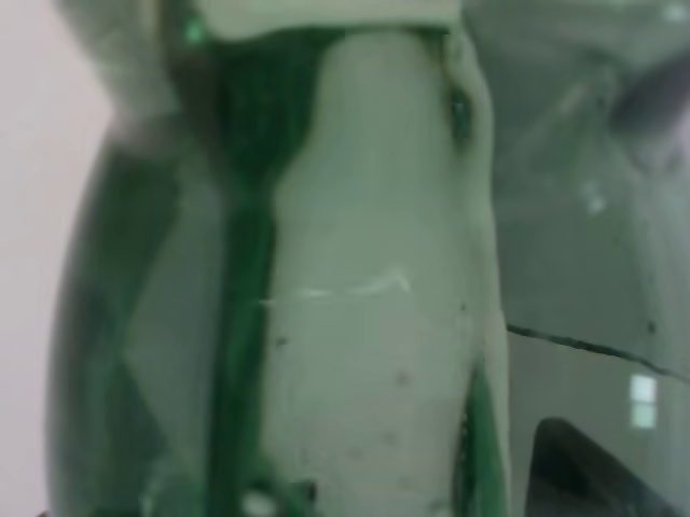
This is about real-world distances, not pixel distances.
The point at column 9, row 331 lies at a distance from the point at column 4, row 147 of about 5.6 centimetres.
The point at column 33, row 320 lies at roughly 20.8 centimetres from the camera.
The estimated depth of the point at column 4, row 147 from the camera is 19.2 centimetres.
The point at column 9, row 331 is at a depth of 20.2 centimetres.
